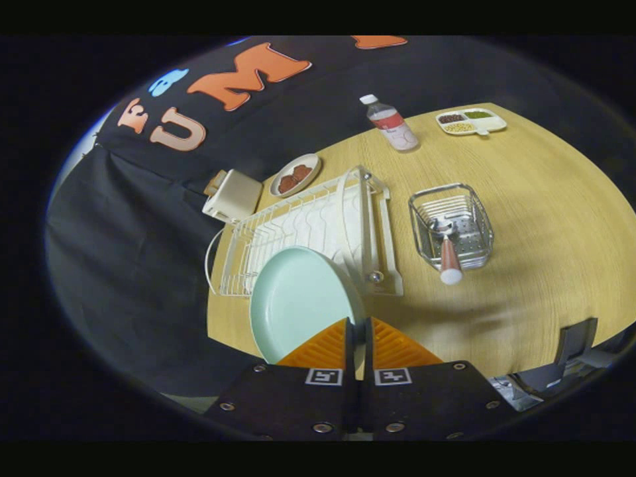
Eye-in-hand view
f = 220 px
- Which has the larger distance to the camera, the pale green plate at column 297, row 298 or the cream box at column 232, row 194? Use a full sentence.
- Between the cream box at column 232, row 194 and the pale green plate at column 297, row 298, the one that lies farther from the camera is the cream box.
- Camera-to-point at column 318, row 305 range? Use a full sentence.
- In camera coordinates, the point at column 318, row 305 has a depth of 192 mm.
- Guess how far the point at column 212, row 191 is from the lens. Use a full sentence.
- The point at column 212, row 191 appears at a camera distance of 657 mm.
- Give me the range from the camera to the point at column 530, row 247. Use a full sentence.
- The z-distance from the camera to the point at column 530, row 247 is 182 mm.
